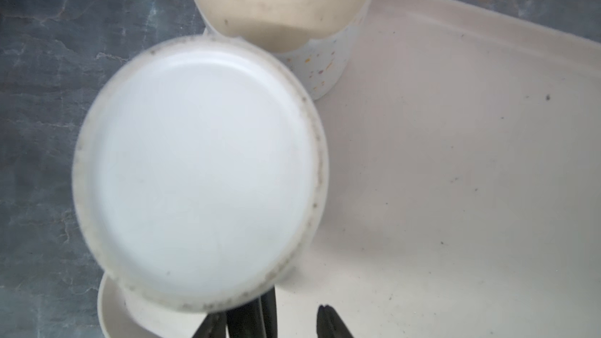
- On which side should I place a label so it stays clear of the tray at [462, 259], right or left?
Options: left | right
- left
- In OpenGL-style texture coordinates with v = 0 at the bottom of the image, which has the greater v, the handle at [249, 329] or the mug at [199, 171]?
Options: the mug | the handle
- the mug
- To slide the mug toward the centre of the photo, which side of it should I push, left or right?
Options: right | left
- left
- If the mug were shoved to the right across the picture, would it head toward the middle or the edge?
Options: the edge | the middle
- the middle
